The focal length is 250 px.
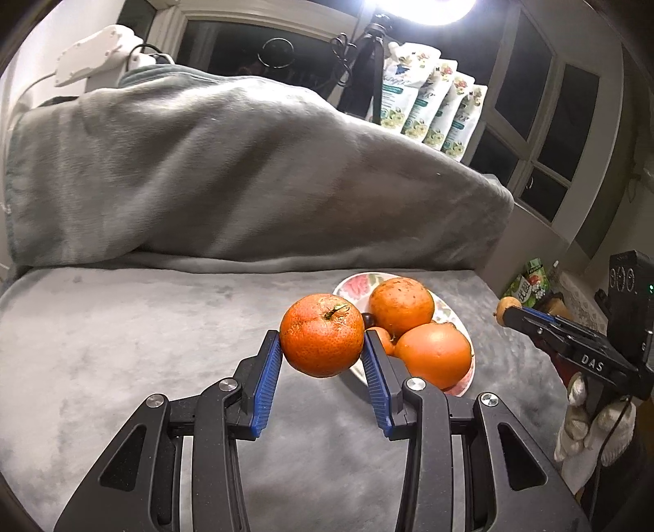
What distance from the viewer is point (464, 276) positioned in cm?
44.3

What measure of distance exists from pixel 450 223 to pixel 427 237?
1.96 inches

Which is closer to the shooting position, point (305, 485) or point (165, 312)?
point (305, 485)

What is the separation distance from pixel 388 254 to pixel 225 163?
0.267 meters

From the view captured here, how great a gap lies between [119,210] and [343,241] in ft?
0.901

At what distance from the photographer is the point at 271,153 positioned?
9.00 inches

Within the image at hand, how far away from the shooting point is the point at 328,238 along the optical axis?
0.317 metres

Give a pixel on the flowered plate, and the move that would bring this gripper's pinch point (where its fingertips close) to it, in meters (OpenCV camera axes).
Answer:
(355,287), offset (0.038, -0.018, 0.155)

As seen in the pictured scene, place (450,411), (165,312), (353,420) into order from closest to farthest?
(450,411), (353,420), (165,312)

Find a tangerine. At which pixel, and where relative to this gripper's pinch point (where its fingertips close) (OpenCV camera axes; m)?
(322, 334), offset (0.000, -0.009, -0.030)

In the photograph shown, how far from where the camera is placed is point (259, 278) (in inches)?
11.31

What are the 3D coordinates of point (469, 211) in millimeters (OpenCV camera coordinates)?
(255, -104, 373)

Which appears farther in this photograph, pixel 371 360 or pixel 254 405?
pixel 371 360

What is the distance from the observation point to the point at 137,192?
185 mm

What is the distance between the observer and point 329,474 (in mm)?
141

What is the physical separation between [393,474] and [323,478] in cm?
5.7

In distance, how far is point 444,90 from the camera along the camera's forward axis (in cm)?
36.9

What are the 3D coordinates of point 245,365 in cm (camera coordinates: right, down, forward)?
(-3.0, 3.7, 9.1)

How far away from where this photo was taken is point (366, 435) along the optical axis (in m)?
0.174
